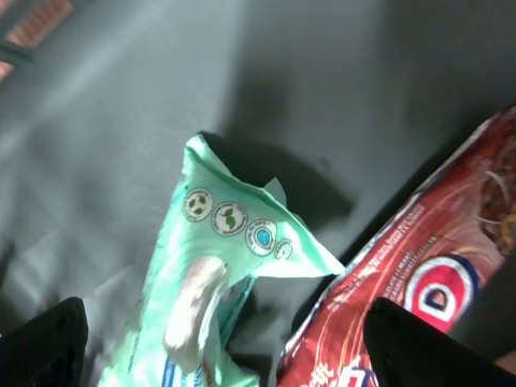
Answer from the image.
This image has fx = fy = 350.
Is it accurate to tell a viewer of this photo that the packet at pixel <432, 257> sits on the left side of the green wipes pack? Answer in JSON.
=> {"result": "no"}
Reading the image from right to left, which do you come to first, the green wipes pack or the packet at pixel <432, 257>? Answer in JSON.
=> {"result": "the packet"}
